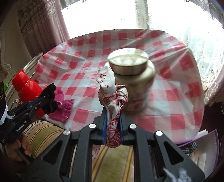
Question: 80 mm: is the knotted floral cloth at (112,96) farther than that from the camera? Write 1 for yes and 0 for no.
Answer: 1

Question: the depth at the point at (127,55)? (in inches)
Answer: I'd estimate 7.2 in.

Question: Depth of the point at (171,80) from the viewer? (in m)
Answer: About 0.306 m.

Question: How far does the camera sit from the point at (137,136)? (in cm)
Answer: 6.4 cm.

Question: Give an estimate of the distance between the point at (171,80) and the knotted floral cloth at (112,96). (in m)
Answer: Somewhere around 0.319 m.

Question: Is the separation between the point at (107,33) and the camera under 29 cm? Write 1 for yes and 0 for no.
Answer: 0

